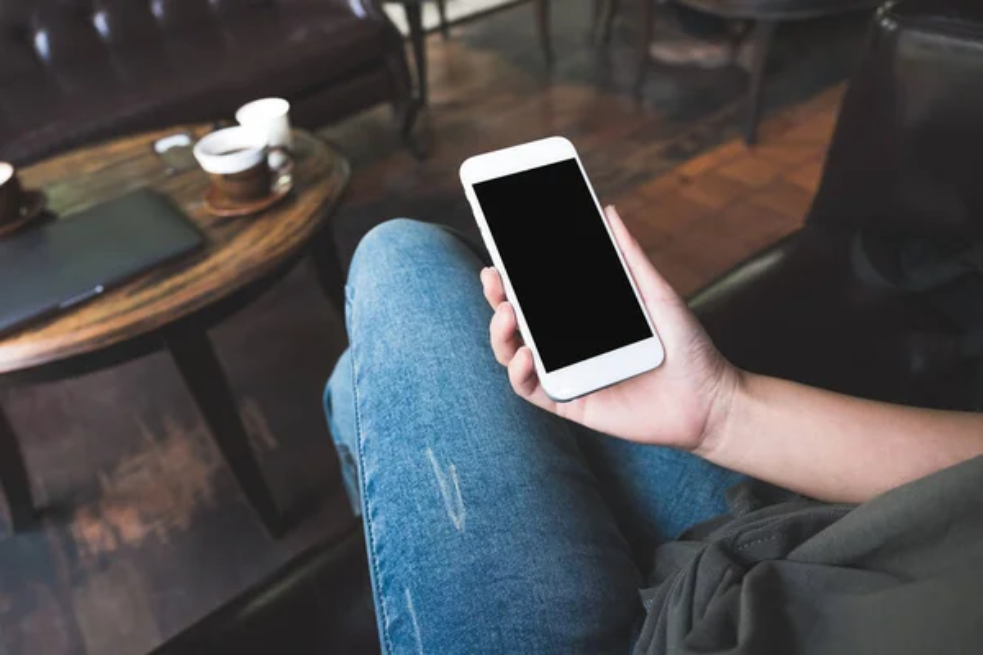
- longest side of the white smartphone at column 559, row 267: 15 cm
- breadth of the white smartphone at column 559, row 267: 7 cm
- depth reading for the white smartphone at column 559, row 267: 49 cm
